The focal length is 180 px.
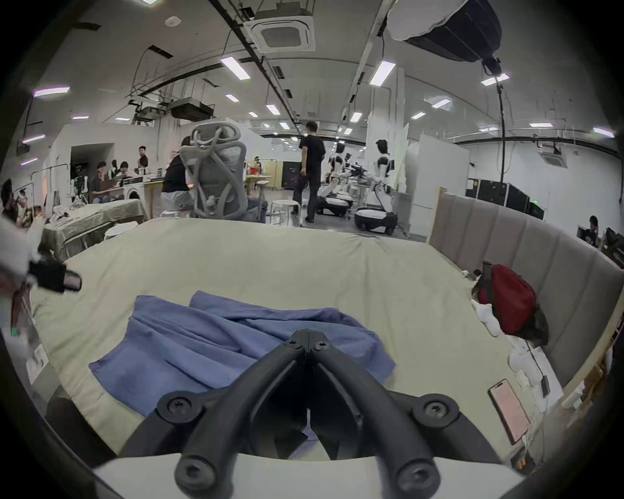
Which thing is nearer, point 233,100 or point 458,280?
point 458,280

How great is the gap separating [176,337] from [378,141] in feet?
10.616

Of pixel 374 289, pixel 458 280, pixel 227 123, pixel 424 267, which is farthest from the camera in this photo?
pixel 227 123

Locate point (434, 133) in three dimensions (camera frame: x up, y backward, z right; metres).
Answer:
(4.502, -5.210, 4.726)

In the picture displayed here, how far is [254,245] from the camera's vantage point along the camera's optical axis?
76.7 centimetres

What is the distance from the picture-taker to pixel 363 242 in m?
0.942

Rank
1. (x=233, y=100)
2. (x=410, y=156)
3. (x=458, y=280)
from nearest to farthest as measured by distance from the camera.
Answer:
1. (x=458, y=280)
2. (x=410, y=156)
3. (x=233, y=100)

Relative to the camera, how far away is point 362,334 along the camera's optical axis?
32.1 cm

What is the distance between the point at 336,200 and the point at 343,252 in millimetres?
3065

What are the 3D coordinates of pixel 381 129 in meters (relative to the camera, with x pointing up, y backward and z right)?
(3.701, -4.672, 2.137)

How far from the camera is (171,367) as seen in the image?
21.7 centimetres

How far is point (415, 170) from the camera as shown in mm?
2635

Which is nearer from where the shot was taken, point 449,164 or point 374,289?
point 374,289

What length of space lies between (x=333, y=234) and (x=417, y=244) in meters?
0.521

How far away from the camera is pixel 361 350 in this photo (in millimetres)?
279

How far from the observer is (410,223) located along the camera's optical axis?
9.270 feet

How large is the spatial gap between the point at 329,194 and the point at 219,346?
12.911 feet

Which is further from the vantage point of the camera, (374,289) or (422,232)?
(422,232)

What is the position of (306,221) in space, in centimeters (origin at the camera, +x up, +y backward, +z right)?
(50.0, -322.3, -9.4)

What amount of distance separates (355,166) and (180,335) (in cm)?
290.7

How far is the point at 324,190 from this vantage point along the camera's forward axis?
3627mm

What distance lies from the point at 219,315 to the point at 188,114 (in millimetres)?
7567

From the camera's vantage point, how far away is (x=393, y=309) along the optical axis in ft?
1.486
